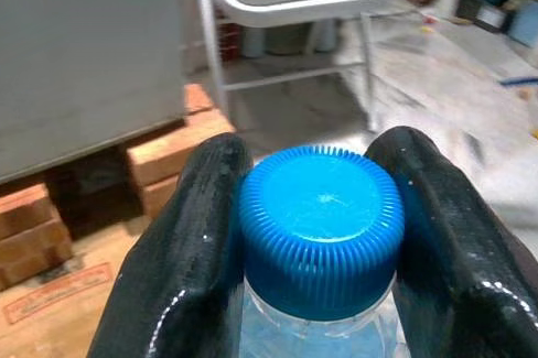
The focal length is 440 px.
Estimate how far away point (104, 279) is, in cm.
83.7
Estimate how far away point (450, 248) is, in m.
0.061
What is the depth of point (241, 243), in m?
0.073
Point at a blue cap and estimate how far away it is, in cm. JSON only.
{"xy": [321, 210], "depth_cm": 7.3}
